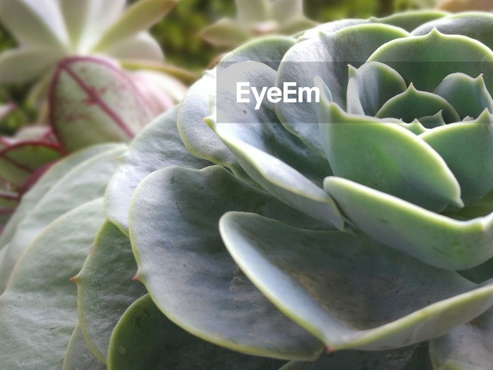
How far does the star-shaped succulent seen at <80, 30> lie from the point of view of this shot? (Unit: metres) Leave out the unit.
0.492

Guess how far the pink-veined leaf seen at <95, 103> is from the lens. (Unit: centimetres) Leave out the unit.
41.3

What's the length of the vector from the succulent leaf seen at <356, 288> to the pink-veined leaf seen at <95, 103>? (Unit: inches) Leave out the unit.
6.3

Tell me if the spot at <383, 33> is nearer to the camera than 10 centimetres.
no

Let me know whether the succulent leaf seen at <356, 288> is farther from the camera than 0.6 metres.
no

